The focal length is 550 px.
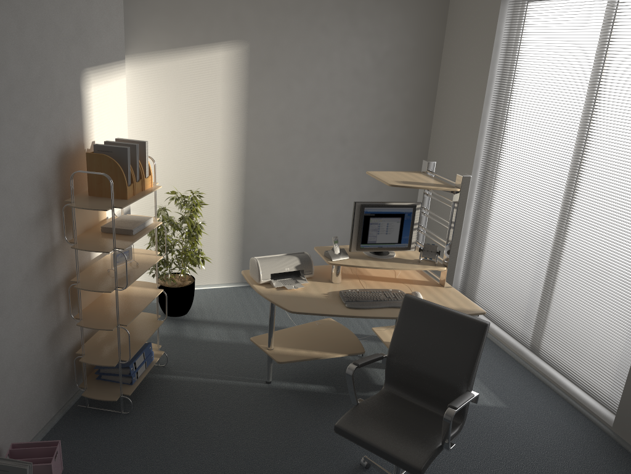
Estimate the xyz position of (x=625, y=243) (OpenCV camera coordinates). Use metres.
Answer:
(2.05, 0.04, 3.62)

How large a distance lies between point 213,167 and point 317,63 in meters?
1.36

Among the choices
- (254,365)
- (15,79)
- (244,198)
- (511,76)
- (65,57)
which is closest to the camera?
(15,79)

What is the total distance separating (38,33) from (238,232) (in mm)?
2787

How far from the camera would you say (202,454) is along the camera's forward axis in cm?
322

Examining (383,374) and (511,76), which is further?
(511,76)

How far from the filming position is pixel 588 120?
3.85 metres

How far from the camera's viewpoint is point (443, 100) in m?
5.44

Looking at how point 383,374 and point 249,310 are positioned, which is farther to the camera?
point 249,310

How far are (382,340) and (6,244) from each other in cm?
278

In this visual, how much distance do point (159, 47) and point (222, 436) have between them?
314 centimetres

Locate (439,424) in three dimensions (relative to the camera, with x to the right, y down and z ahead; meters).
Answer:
(0.65, 0.98, 2.86)

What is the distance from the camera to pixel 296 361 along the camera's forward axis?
3759 millimetres

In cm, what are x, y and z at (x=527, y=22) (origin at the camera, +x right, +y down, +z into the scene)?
(177, -179, 456)

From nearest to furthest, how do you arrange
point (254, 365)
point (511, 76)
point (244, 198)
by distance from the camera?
point (254, 365) < point (511, 76) < point (244, 198)

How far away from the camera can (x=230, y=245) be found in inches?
211

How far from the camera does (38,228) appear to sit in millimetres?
3028

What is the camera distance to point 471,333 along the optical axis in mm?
2829

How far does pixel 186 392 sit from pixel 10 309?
53.2 inches

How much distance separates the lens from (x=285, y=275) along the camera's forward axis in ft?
12.9

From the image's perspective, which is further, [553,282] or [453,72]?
[453,72]

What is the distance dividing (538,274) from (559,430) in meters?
1.22

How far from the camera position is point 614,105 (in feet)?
12.0
